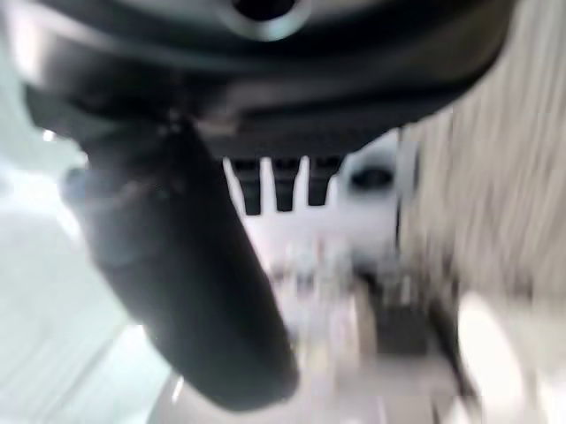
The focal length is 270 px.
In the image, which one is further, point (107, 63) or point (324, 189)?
point (324, 189)

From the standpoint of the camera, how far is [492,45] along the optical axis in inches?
2.39

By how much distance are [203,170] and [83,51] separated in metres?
0.032

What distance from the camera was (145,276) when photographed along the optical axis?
66 millimetres

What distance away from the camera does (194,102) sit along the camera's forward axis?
63mm

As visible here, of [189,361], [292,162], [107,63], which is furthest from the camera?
[292,162]

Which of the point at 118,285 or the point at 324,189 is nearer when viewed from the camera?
the point at 118,285

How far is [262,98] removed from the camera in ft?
0.214

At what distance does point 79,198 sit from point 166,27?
40 mm

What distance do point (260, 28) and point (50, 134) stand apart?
0.193ft

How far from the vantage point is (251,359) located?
7.9 centimetres

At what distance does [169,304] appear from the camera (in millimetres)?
69

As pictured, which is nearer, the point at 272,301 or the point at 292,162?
the point at 272,301

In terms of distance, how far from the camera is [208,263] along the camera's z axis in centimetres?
6.8

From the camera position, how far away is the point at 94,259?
63 millimetres

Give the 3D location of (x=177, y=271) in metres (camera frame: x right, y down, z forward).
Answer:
(-0.026, 0.013, 0.066)

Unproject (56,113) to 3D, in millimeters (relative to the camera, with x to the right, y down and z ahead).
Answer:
(-52, -25, 61)

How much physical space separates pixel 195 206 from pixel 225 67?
32 millimetres

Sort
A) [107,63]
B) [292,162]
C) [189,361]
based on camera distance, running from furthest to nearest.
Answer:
[292,162], [189,361], [107,63]

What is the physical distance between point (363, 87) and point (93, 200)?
0.229 ft

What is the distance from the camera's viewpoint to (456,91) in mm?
70

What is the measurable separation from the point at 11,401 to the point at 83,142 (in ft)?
7.906

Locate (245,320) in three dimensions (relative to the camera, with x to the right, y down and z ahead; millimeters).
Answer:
(-10, 28, 76)
